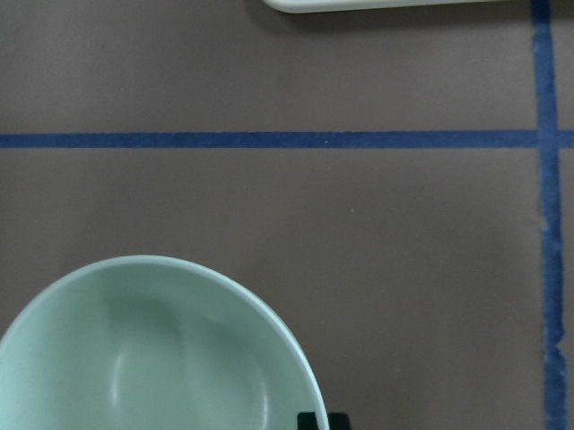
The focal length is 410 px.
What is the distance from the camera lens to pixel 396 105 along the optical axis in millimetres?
230

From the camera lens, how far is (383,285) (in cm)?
21.7

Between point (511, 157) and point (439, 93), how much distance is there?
5.0 centimetres

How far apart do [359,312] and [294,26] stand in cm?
17.1

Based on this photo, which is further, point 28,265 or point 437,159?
point 28,265

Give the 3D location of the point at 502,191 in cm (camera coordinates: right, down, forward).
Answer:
(11.0, -1.1, 21.2)

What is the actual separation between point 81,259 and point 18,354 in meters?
0.085

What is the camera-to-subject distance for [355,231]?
224mm

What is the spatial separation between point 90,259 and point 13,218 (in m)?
0.065

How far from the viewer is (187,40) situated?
10.36 inches

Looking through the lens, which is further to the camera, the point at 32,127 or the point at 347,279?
the point at 32,127

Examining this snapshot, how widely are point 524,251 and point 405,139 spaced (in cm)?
8.2

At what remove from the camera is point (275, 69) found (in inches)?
9.75

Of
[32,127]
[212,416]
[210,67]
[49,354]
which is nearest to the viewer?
[49,354]

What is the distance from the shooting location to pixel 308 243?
0.750 feet

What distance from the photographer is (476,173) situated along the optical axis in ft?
0.707

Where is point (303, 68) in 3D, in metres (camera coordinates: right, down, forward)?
(0.009, -0.086, 0.244)

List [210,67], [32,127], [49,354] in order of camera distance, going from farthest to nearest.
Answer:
[32,127] → [210,67] → [49,354]

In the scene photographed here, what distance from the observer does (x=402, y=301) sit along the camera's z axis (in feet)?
0.703

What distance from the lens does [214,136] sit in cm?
25.0

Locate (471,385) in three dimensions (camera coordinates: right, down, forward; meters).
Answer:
(0.089, 0.084, 0.202)

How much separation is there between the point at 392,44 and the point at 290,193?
0.103 m

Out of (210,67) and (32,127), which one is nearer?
(210,67)
